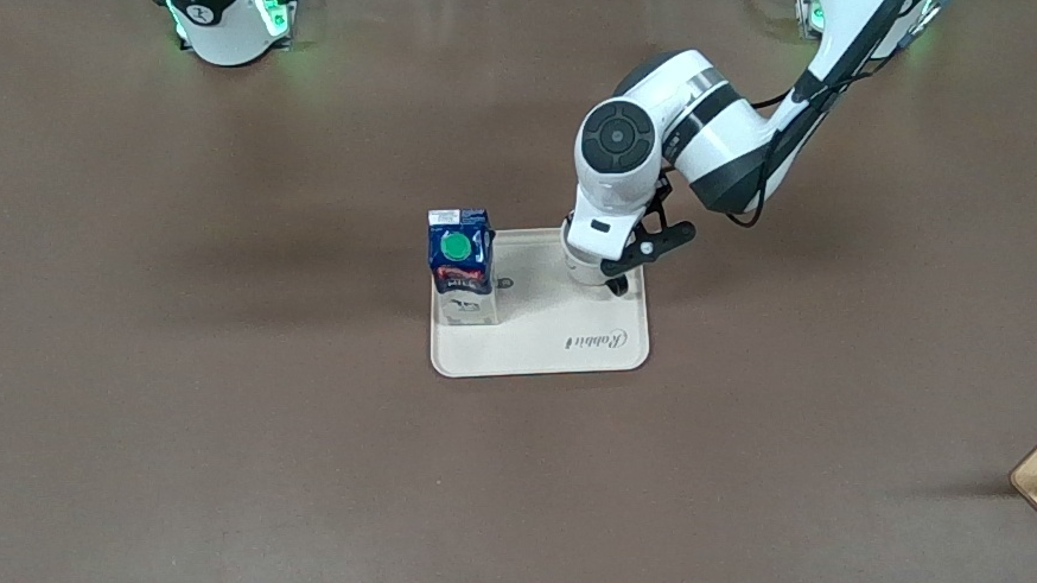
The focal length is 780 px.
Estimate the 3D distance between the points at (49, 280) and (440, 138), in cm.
61.7
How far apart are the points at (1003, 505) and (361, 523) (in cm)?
83.7
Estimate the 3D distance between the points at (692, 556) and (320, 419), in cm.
52.9
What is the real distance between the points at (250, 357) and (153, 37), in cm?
59.8
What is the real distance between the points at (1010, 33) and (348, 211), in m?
1.107
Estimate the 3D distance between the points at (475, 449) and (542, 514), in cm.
12.5
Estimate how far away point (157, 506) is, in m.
1.039
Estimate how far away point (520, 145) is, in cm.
122.0
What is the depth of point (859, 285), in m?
1.126
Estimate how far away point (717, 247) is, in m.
1.151
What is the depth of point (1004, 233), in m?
1.157
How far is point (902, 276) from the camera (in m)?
1.132
